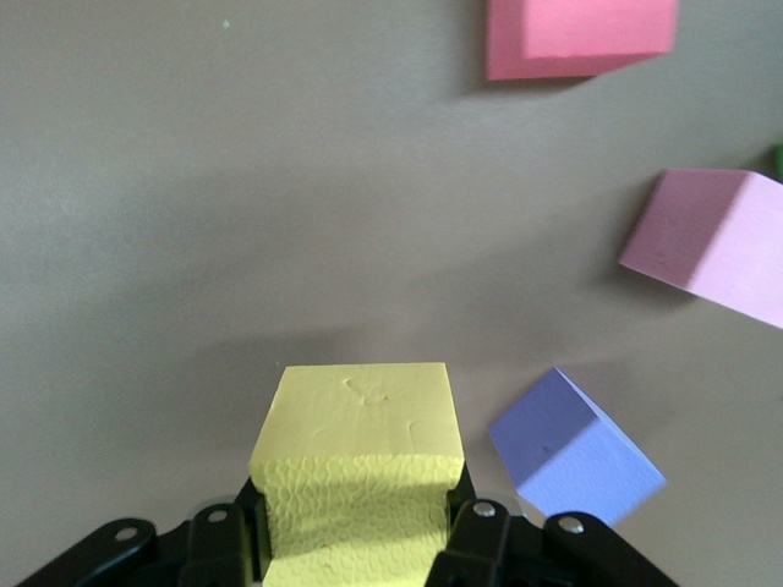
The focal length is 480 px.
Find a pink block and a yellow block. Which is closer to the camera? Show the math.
Pink block: pixel (707, 237), depth ≈ 22.3 cm
Yellow block: pixel (357, 459), depth ≈ 11.9 cm
Compare the depths: 11.9 < 22.3
Closer to the camera: yellow block
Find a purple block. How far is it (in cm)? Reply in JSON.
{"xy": [569, 459], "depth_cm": 24.7}
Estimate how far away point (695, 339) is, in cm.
29.7
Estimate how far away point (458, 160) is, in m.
0.25
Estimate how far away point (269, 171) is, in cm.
24.6
